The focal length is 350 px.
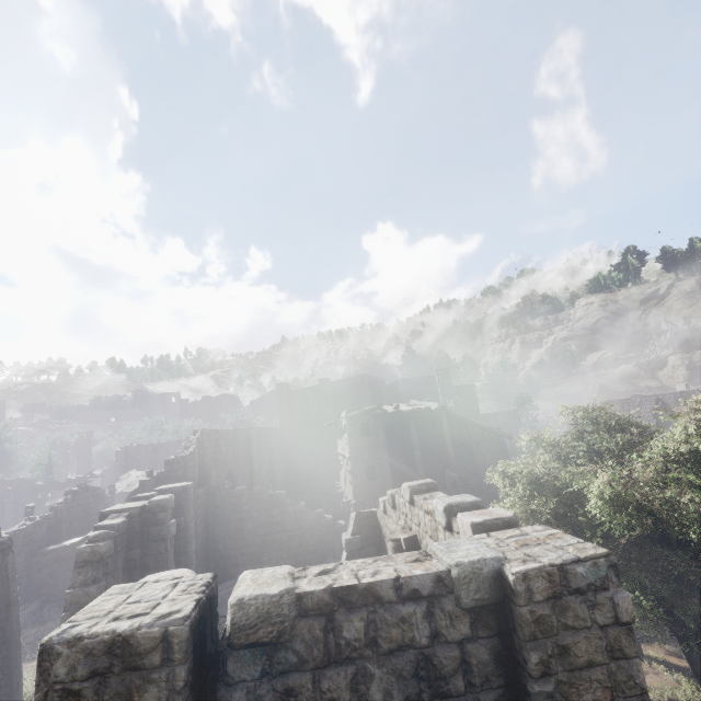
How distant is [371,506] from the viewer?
28.7 metres

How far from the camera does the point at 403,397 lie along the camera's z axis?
47.6 meters

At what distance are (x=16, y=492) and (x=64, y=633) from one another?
1974 inches

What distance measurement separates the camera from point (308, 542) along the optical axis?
21266mm

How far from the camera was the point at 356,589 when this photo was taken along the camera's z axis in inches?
154

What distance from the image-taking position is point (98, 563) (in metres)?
10.4

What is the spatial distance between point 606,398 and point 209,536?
78.2 m

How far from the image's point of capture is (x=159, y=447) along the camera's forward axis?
4091 cm

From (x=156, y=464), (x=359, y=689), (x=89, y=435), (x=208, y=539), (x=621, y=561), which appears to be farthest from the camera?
(x=89, y=435)

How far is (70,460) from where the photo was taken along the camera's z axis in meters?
65.7

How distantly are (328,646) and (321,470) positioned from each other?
35931 millimetres

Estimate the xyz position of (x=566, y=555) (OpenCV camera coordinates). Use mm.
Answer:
(2503, 2376, 4055)

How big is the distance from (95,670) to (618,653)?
17.2 ft

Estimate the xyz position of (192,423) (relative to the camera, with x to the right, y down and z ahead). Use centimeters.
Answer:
(-2474, 1138, 5478)

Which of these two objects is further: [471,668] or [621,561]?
[621,561]

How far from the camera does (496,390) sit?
247ft

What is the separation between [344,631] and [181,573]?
2.38 m

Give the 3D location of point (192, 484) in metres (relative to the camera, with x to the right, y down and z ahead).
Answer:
(-7.73, 6.55, 17.11)

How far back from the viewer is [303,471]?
3838 centimetres

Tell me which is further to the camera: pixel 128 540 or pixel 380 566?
pixel 128 540

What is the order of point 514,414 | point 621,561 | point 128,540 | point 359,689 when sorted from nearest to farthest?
point 359,689 → point 621,561 → point 128,540 → point 514,414

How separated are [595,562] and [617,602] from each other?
16.6 inches

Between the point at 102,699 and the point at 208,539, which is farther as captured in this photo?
the point at 208,539
